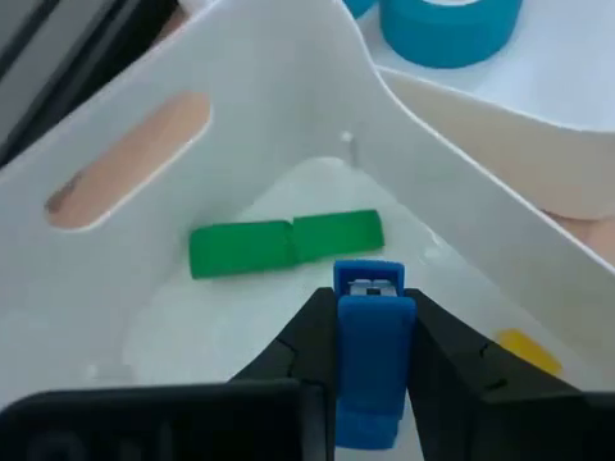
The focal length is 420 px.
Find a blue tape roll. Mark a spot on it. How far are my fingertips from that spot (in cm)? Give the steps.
Where the fingertips would meet: at (376, 307), depth ≈ 11.0 cm
Blue tape roll: at (442, 36), depth ≈ 16.8 cm
Ahead = object depth - fingertip depth = 16.8 - 11.0 = 5.8 cm
Right of the fingertips ≈ 3.2 cm
Down from the fingertips ≈ -10.0 cm
Straight-line distance = √(ahead² + right² + down²) = √(5.8² + 3.2² + (-10.0)²) = 12.0 cm
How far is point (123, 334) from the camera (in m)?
0.153
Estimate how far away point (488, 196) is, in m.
0.116
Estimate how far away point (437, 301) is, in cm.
15.2
